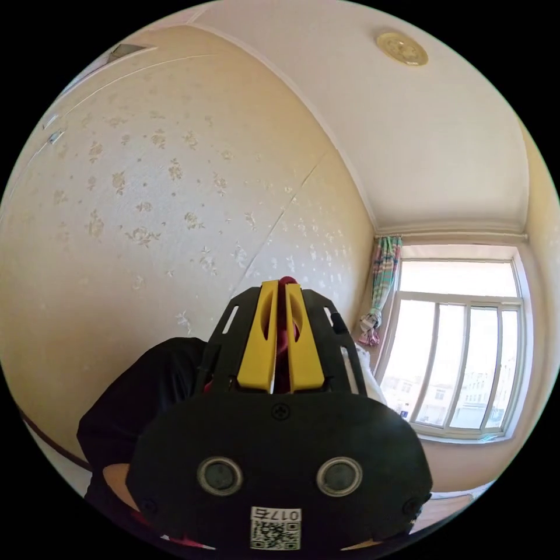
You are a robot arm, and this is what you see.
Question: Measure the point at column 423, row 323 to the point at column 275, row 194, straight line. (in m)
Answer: 1.810 m.

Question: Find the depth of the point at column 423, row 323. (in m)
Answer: 1.300 m.

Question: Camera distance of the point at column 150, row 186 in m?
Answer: 0.362 m.

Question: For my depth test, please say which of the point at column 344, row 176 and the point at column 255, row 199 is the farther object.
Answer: The point at column 344, row 176.

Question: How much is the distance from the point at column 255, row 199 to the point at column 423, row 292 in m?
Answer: 1.936 m.

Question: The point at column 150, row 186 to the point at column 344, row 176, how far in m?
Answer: 1.588 m.

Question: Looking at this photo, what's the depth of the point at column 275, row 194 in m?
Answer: 0.753 m.

